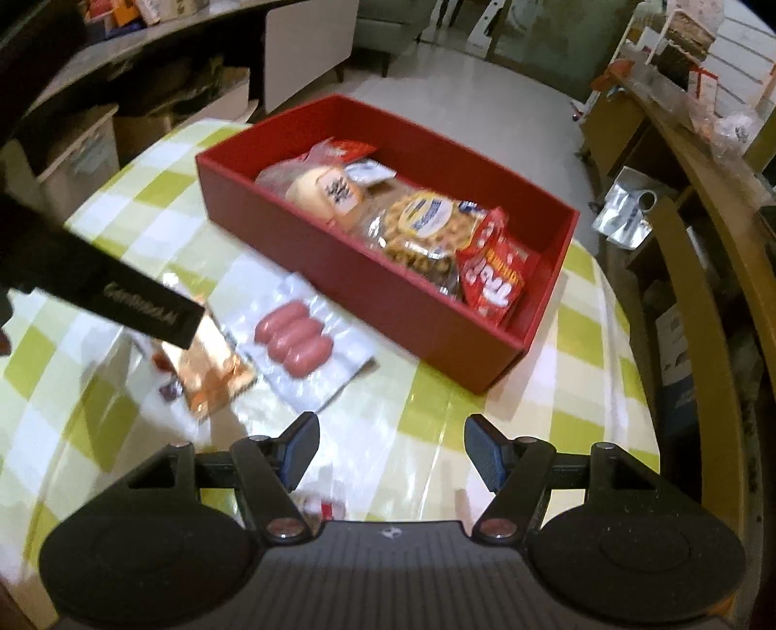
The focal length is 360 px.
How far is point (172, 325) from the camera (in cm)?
13.2
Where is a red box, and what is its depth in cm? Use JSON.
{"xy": [383, 294], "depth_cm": 22.1}
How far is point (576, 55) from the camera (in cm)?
146.1
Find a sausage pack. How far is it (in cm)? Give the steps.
Position in the image: (305, 351)
Edges: (262, 373), (330, 305)
Size in the image = √((330 − 262)² + (373 − 305)²) = 96 px
Physical size ≈ 6.6 cm
Distance = focal length × physical size / size in the image = 360 × 6.6 / 96 = 24.8 cm
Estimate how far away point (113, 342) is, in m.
0.212
